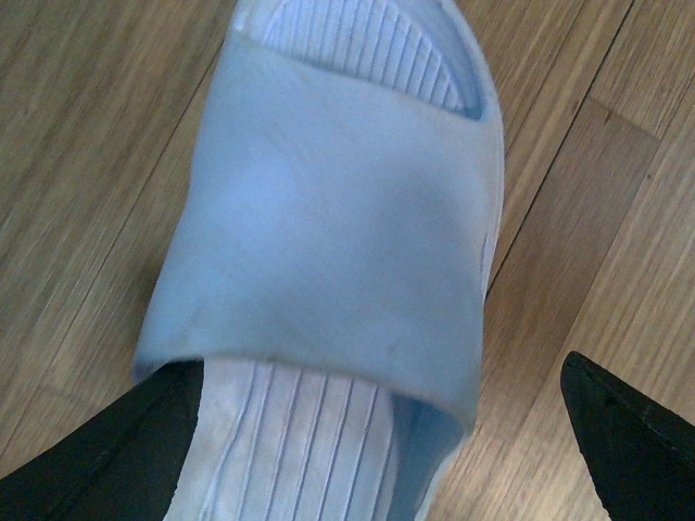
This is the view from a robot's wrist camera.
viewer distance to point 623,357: 6.6 inches.
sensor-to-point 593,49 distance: 6.5 inches.
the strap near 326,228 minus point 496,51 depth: -2.5 inches.
